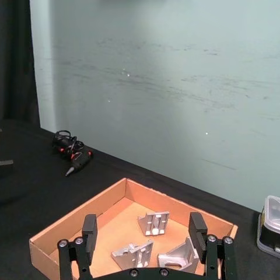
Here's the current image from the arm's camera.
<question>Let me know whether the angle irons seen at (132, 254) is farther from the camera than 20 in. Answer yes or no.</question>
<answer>no</answer>
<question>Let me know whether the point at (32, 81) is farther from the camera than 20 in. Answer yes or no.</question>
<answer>yes</answer>
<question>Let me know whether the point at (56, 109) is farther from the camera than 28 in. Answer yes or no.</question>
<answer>yes</answer>
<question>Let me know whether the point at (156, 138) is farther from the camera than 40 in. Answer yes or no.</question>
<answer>no</answer>
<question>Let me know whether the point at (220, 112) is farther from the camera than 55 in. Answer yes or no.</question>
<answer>no</answer>
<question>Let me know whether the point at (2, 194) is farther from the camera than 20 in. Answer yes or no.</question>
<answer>no</answer>
